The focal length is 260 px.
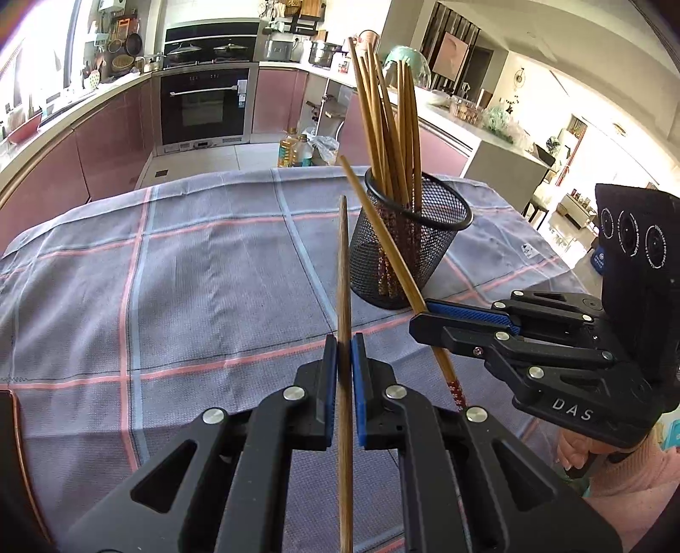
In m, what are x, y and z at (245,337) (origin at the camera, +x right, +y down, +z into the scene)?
(-0.069, 0.044, 0.174)

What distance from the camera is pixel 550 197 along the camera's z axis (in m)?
3.294

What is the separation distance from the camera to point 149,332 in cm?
15.2

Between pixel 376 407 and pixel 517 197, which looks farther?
pixel 517 197

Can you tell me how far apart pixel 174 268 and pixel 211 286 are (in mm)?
42

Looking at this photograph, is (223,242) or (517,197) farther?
(517,197)

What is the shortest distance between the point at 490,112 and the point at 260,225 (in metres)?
1.145

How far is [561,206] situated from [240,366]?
4.860m

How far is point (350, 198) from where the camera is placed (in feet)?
1.055

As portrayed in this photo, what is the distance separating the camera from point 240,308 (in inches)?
7.42

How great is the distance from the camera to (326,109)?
4.714ft

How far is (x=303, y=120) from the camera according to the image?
69.43 inches

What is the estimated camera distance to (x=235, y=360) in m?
0.161

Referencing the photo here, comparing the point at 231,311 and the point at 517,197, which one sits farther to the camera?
the point at 517,197

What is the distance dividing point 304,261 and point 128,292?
16.4 centimetres

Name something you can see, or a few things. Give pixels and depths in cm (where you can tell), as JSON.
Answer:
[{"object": "black mesh holder", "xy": [410, 251]}, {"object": "pink sleeve", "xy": [629, 481]}, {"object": "oven", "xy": [204, 106], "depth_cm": 157.3}, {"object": "wooden chopstick", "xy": [342, 264]}, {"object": "grey checked cloth", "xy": [191, 277], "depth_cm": 19.4}]

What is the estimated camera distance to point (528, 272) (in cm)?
31.3

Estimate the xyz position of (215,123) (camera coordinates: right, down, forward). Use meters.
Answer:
(-1.063, -1.265, 1.734)
